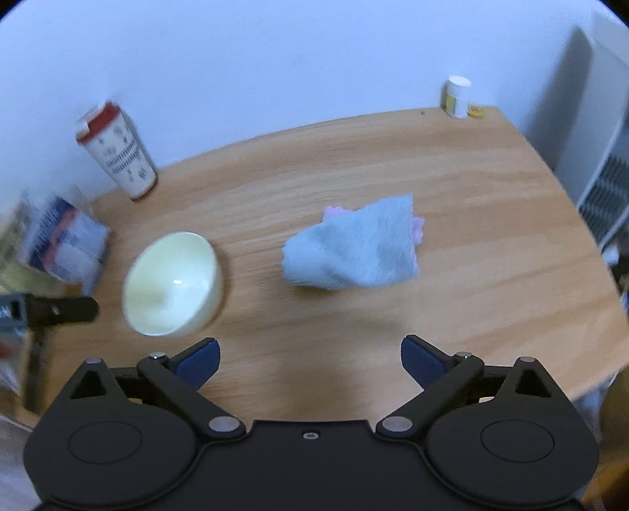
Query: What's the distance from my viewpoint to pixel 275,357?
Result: Around 26.5 cm.
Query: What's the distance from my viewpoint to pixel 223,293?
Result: Around 31.1 cm.
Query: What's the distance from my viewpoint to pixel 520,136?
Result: Around 36.2 cm.
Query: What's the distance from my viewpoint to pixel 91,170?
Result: Around 43.4 cm.
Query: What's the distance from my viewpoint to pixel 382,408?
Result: Around 22.4 cm.
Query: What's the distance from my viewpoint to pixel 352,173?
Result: Around 36.6 cm.
